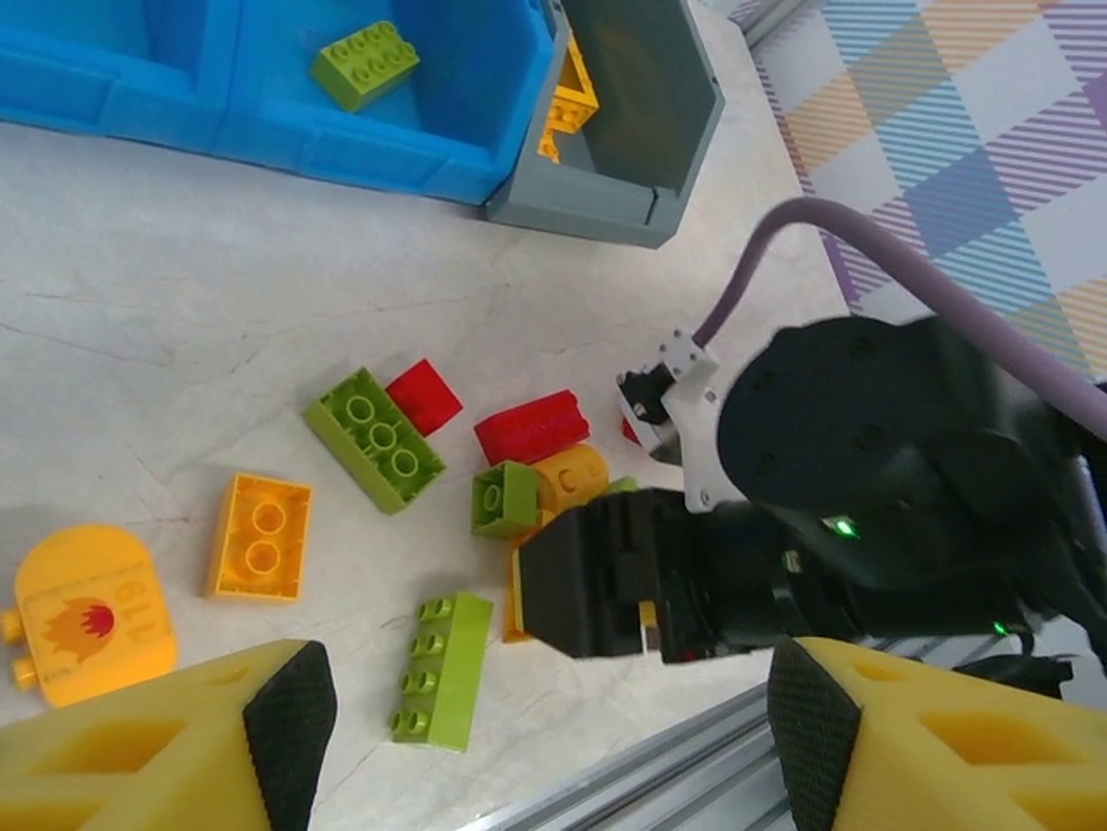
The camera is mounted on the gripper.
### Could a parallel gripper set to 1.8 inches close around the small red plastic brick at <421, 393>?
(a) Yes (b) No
(a) Yes

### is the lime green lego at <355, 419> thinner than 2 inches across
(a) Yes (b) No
(a) Yes

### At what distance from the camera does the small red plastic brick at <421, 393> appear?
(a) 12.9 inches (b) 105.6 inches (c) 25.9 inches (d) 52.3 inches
(a) 12.9 inches

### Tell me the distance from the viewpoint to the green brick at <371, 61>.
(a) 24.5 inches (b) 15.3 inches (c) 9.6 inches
(b) 15.3 inches

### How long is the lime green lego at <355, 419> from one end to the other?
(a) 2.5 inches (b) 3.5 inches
(a) 2.5 inches

